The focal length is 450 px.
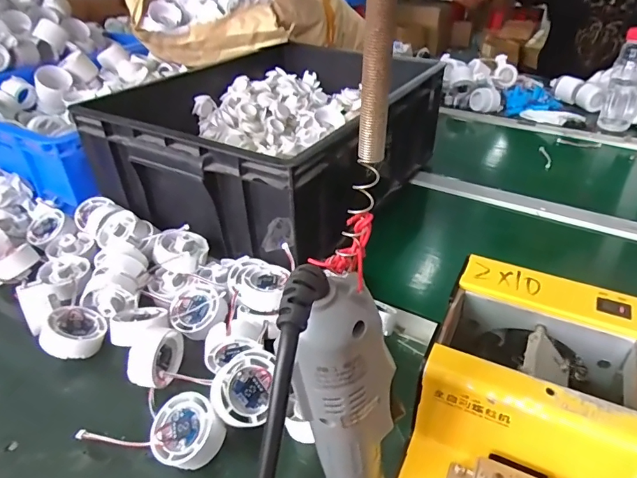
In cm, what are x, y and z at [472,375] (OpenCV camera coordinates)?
(9.0, 7.9, 25.8)

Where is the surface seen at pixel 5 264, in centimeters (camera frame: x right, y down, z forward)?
(-36.1, 2.9, 55.0)

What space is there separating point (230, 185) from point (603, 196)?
907 millimetres

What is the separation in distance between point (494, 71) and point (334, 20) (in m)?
0.425

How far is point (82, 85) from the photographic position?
2.923 feet

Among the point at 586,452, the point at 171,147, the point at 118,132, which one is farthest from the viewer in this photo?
the point at 118,132

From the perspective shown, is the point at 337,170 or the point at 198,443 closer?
the point at 198,443

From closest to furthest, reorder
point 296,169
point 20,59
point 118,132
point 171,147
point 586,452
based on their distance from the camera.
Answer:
point 586,452
point 296,169
point 171,147
point 118,132
point 20,59

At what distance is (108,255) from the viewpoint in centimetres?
55.0

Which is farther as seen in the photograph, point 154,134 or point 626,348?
point 154,134

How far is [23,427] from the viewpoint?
41.3 centimetres

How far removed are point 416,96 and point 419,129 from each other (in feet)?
0.250

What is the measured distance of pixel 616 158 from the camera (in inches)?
38.48

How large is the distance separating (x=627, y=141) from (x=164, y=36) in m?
0.912

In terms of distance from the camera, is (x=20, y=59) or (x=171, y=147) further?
(x=20, y=59)

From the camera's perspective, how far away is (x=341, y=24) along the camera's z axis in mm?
1074

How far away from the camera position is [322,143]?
1.605 ft

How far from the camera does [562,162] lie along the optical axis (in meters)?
1.033

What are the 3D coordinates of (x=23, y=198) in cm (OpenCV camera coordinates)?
(-42.4, -5.8, 68.6)

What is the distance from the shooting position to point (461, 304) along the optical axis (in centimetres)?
32.0

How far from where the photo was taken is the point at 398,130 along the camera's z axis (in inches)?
26.76

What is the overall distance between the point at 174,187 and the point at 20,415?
28.8cm

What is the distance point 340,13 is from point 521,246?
142.5 centimetres
